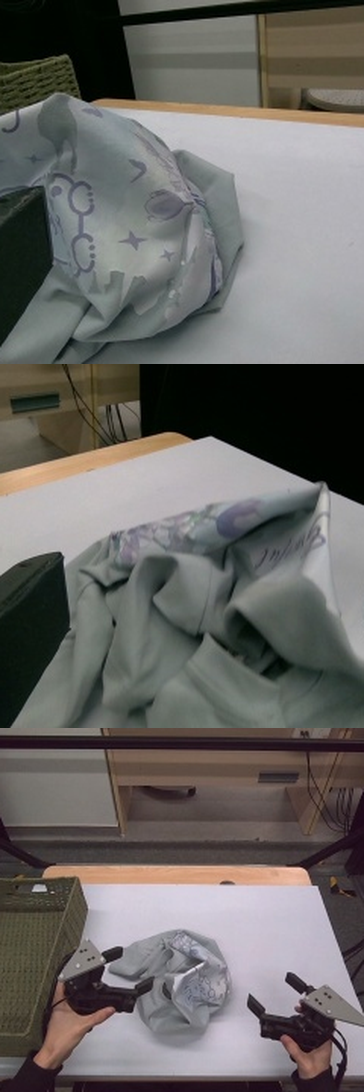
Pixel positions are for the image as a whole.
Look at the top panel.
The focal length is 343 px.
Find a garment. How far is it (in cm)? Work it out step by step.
Pixel: (112, 222)
Opposite edges: (30, 105), (124, 341)
Size in pixels = sqrt((124 - 30)^2 + (341 - 105)^2) = 254 px
Actual size: about 14.2 cm
Depth = focal length * actual size / size in pixels = 343 * 14.2 / 254 = 19.2 cm
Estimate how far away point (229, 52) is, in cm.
159.4
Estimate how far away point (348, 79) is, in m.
1.395
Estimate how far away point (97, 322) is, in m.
0.192
